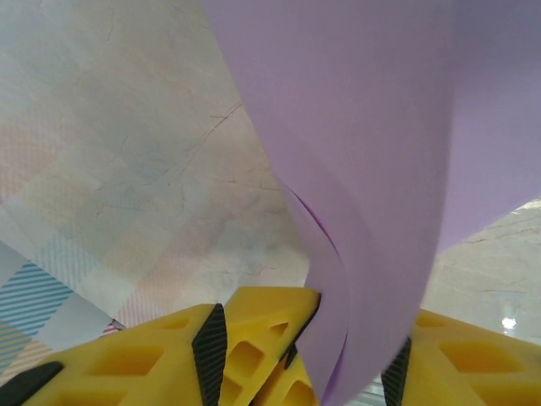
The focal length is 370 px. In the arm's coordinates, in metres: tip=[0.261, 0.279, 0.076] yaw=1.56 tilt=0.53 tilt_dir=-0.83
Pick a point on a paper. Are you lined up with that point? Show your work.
Paper: at (407, 84)
Spot straight below the gripper: (369, 157)
Offset right in the image ≈ 0.008 m
Offset up in the image ≈ 0.036 m
Image right, in the arm's axes = (cos(yaw), sin(yaw)) = (cos(1.56), sin(1.56)) = (0.011, 1.000)
Image up, in the arm's axes = (-sin(yaw), cos(yaw)) = (-1.000, 0.011)
Move = offset right × image right + offset up × image up = 0.008 × (0.011, 1.000) + 0.036 × (-1.000, 0.011) = (-0.036, 0.008) m
Target = tip + move = (0.261, 0.279) + (-0.036, 0.008) = (0.225, 0.287) m
Distance to move = √((-0.036)² + 0.008²) = 0.037 m
Lined up (within 0.02 m)? 0.037 ≥ 0.02, so no
